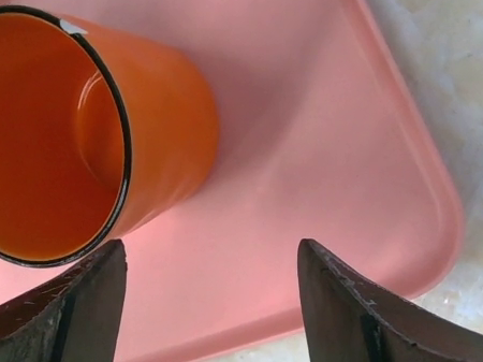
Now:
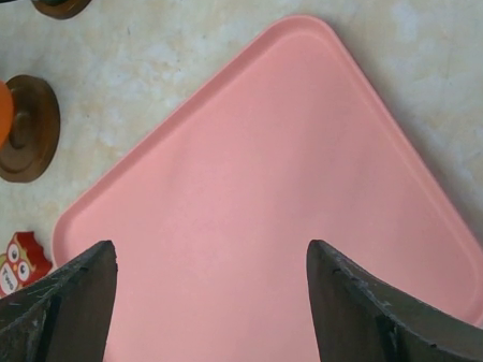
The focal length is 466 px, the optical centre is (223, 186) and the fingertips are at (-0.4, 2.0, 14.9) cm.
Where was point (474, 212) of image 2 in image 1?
[448, 137]
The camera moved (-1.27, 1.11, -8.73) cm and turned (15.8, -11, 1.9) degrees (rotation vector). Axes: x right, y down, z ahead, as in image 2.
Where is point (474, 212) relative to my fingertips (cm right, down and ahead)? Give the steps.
In image 1: (448, 137)
Lens distortion: small
Corrected for the turn = (448, 137) rotated by (-15.8, 11, -1.9) degrees = (574, 259)
Parallax in x = 574 - 474 = 100 px
Pixels from centre = 574 - 223 = 351 px
Depth = (focal length · move right - pixels from centre · move ahead) / parallax = (466 · (-1.27) - 351 · (-8.73)) / 100 = (-591.82 - (-3064.23)) / 100 = 2472.41 / 100 = 24.7 cm
Right of the camera ≈ 13.5 cm
Down from the camera ≈ 1.4 cm
Offset = (right, down, depth) - fingertips = (13.5, 1.4, 24.7) - (-0.4, 2.0, 14.9) = (13.9, -0.6, 9.8) cm
Would the fingertips close on that exact spot? no
